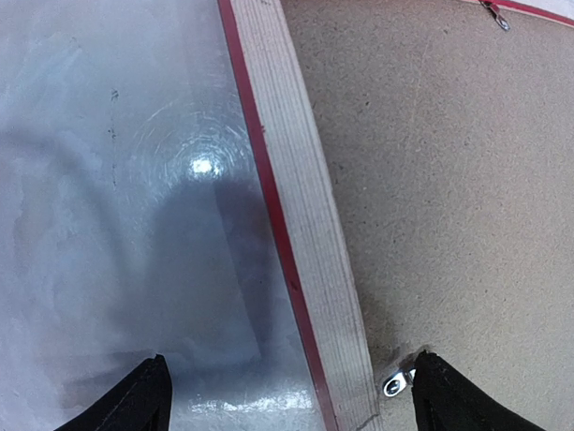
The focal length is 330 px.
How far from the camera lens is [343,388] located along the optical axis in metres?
0.087

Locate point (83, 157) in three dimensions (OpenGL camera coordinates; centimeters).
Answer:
(-6.4, 1.8, -8.9)

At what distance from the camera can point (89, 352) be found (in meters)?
0.090

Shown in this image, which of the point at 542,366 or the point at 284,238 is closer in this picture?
the point at 284,238

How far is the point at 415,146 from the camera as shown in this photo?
0.106 metres

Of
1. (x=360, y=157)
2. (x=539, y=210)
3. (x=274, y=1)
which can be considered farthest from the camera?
(x=539, y=210)

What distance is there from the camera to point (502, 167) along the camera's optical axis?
116 millimetres

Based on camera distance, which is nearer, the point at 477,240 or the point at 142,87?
the point at 142,87

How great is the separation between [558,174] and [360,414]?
0.147 m

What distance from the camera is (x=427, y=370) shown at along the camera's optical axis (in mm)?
84

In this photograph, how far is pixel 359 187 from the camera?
102 mm

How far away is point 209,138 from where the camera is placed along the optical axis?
0.099 meters

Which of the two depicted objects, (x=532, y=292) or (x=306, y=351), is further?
(x=532, y=292)

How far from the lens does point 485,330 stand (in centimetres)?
11.6

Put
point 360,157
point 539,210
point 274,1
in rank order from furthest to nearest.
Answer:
point 539,210 → point 360,157 → point 274,1

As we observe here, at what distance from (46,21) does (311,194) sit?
11.3cm

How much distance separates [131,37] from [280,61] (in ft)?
0.179

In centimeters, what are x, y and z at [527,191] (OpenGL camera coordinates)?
(10.8, 1.1, -12.1)

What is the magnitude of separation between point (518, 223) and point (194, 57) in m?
0.143

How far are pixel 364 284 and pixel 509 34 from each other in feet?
0.458

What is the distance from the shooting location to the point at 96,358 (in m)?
0.091

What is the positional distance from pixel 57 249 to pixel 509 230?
17.0 cm

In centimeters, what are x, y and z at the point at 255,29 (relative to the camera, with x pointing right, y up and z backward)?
(-0.8, 5.0, -7.9)
